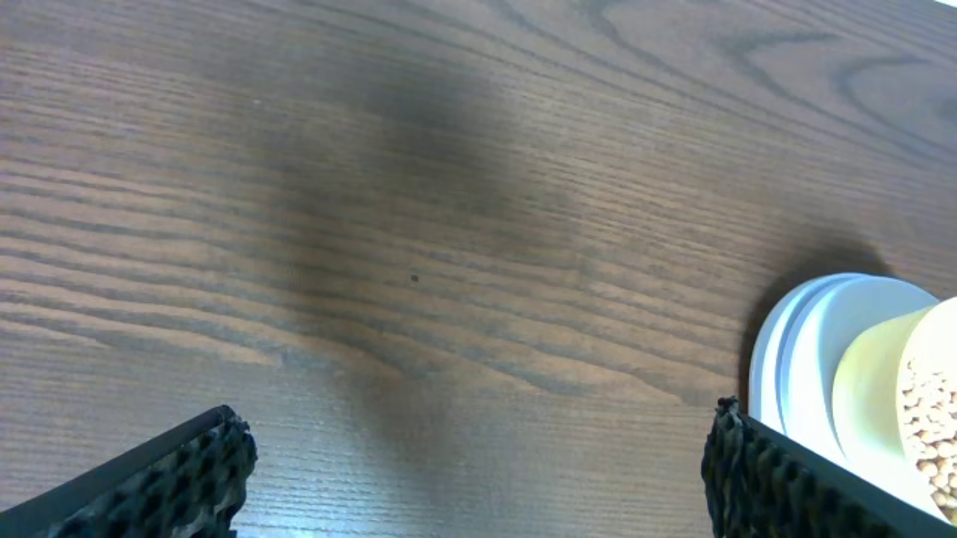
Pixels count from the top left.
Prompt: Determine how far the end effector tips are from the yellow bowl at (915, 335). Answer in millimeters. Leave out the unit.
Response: 242

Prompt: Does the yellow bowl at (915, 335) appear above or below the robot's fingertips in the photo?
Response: above

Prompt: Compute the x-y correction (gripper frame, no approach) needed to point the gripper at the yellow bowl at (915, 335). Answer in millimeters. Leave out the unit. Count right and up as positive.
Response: 204, -55

